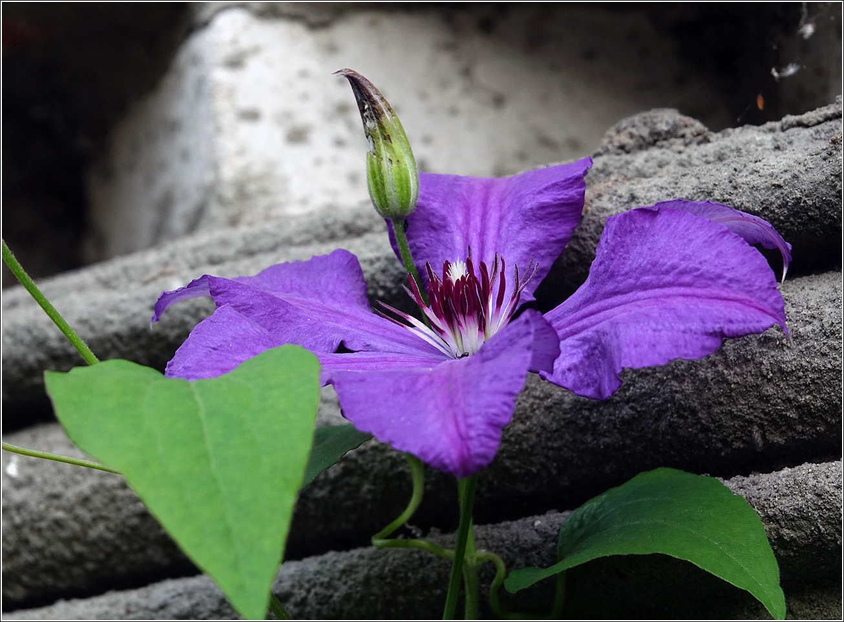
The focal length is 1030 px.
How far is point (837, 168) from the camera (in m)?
0.237
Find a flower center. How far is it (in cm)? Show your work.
Pixel: (464, 304)
Opposite edges: (405, 327), (535, 272)
Size in pixels = √((535 − 405)² + (327 − 272)²) = 141 px
Physical size ≈ 2.8 cm
Depth = focal length × physical size ÷ size in pixels = 1030 × 2.8 ÷ 141 = 20.5 cm
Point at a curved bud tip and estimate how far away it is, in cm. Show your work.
Pixel: (385, 152)
Opposite edges: (355, 71), (405, 216)
Size in pixels = √((405 − 355)² + (216 − 71)²) = 153 px
Physical size ≈ 3.1 cm
Depth = focal length × physical size ÷ size in pixels = 1030 × 3.1 ÷ 153 = 20.9 cm
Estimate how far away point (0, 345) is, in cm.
32.2
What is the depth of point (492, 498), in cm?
26.0
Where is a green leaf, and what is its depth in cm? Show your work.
Pixel: (671, 531)
Opposite edges: (562, 524), (767, 542)
Size in pixels = √((767 − 562)² + (542 − 524)²) = 206 px
Physical size ≈ 3.9 cm
Depth = focal length × physical size ÷ size in pixels = 1030 × 3.9 ÷ 206 = 19.5 cm
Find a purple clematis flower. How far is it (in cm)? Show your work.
Pixel: (482, 295)
Opposite edges: (168, 366), (786, 265)
Size in pixels = √((786 − 168)² + (366 − 265)²) = 626 px
Physical size ≈ 11.8 cm
Depth = focal length × physical size ÷ size in pixels = 1030 × 11.8 ÷ 626 = 19.4 cm
